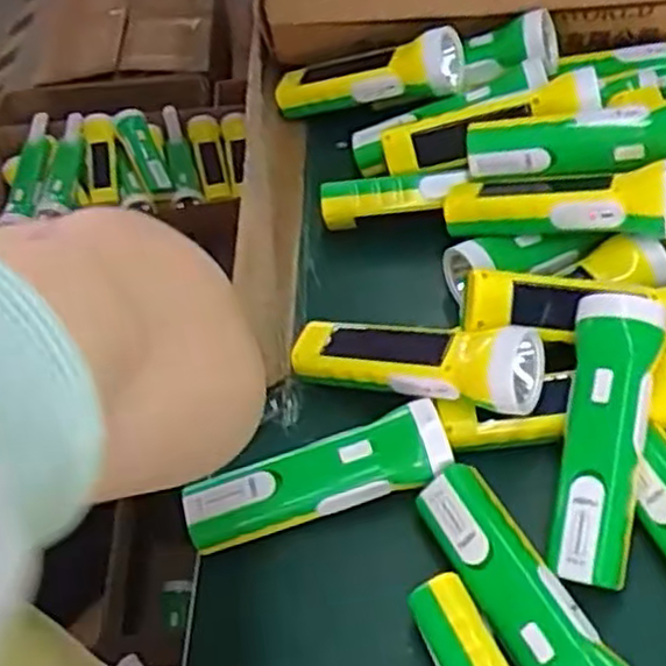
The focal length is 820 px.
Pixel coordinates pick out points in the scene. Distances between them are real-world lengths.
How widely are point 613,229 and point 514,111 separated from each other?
0.394 feet

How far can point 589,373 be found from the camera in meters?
0.481

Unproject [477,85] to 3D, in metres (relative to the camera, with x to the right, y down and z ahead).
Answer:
(0.122, -0.208, 0.691)

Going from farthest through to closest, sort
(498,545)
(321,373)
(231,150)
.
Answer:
(231,150), (321,373), (498,545)

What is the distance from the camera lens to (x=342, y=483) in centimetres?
49.9

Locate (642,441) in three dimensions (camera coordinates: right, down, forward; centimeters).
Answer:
(18.0, 6.3, 47.2)

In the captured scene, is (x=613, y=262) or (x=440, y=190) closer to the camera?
(x=613, y=262)

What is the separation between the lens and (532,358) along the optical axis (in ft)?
1.655

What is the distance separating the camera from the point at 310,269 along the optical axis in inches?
25.92

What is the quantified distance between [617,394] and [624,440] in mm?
27

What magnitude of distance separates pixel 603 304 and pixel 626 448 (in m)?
0.086

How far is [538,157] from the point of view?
0.589 m

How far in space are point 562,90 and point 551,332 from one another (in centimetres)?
19.4

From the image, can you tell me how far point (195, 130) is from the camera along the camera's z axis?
1.417 metres

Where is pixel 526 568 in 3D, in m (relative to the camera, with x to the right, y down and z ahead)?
(0.107, 0.130, 0.447)

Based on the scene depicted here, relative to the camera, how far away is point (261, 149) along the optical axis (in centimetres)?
82.2

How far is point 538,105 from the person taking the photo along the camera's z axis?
61.1cm

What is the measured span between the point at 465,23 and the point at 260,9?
0.643 ft

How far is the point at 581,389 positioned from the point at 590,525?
0.079 m

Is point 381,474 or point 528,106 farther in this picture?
point 528,106

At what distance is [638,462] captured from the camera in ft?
1.552

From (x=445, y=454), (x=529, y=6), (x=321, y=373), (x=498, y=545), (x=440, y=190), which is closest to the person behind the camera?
(x=498, y=545)

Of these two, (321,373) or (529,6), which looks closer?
(321,373)
